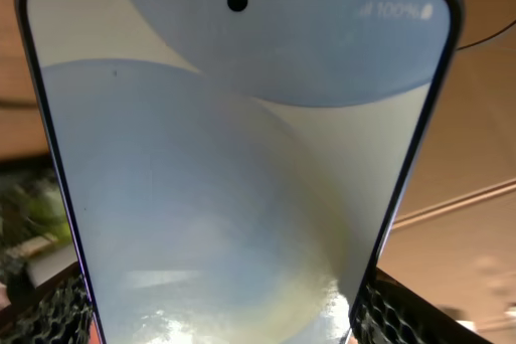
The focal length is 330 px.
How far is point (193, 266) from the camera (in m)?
0.08
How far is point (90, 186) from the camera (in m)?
0.07
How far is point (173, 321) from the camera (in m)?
0.09
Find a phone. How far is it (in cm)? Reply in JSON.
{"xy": [236, 96], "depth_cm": 6.4}
